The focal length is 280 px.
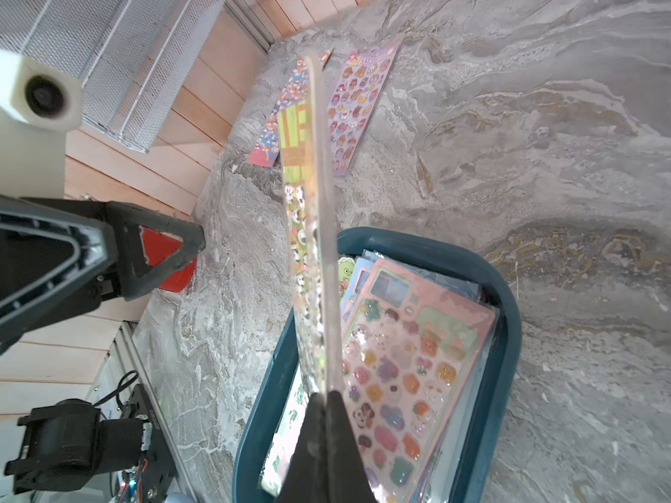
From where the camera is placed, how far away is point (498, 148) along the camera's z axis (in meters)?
0.259

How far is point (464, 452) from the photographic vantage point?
18.1 cm

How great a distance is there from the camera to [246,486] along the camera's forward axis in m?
0.226

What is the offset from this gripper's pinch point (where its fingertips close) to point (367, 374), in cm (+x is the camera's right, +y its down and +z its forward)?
(2.6, 3.7, 11.9)

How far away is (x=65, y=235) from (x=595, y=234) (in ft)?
0.999

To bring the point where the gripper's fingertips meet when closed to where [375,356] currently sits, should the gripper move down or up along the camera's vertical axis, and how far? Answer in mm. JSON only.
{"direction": "down", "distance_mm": 25}

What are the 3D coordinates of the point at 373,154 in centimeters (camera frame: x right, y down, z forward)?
(4.6, -11.3, 35.1)

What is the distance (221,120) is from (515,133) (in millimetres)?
620

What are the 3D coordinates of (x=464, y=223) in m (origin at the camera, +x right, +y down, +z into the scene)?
(0.116, -0.024, 0.257)

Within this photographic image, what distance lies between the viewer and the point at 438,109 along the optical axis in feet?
1.027

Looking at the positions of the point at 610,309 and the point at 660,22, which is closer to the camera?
the point at 610,309

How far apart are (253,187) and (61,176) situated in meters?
0.370

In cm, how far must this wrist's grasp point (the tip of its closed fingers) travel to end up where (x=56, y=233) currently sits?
12.5

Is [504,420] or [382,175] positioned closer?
[504,420]

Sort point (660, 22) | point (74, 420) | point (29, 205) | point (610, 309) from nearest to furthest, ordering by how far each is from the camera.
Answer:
1. point (29, 205)
2. point (610, 309)
3. point (660, 22)
4. point (74, 420)

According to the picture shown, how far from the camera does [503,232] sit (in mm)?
235

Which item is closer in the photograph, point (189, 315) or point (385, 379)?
point (385, 379)

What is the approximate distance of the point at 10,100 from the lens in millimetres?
121

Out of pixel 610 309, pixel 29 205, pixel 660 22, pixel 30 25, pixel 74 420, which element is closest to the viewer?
pixel 29 205

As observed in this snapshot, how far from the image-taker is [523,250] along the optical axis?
22.3 cm

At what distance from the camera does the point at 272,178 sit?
1.561ft

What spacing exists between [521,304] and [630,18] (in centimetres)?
23.1

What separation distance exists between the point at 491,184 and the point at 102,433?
54.9 cm

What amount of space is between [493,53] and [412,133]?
0.339 feet

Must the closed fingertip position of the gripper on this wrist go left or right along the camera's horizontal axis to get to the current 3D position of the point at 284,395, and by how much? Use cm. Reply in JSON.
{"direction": "left", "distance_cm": 4.4}

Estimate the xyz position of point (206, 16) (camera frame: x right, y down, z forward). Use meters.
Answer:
(-0.259, -0.440, 0.550)

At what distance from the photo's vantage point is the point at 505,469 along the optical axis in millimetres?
189
